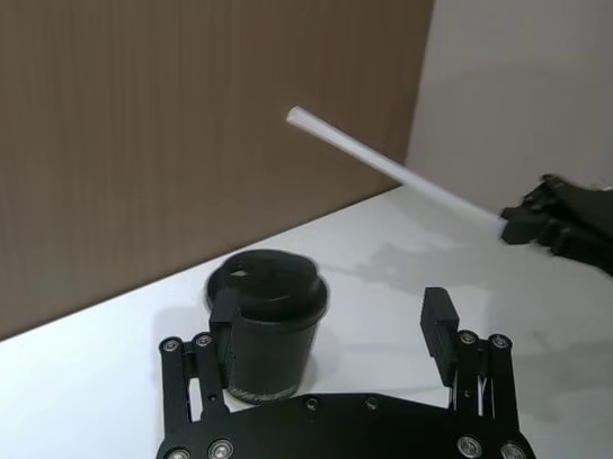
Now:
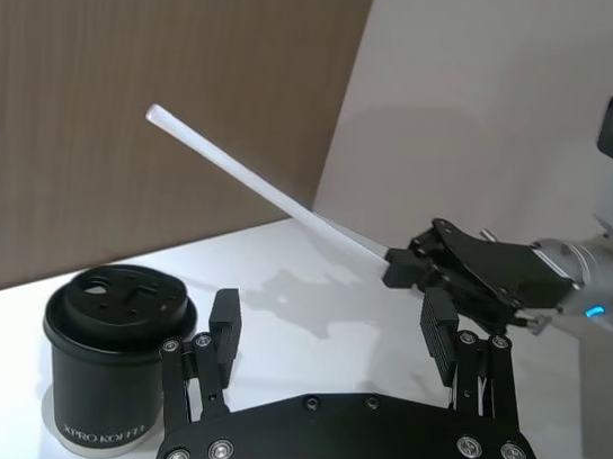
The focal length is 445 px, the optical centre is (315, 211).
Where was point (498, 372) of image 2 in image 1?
on the gripper
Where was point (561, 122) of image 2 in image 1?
out of view
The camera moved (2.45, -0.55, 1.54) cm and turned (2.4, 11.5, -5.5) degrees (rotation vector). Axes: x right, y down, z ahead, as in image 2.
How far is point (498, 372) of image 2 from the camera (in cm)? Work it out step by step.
Same point in image 1: it moves with the camera, so can't triangulate
Depth by eye: about 14.1 cm
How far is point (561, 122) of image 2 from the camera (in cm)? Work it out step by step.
Same point in image 1: out of view, so can't triangulate
Depth by eye: about 64.8 cm
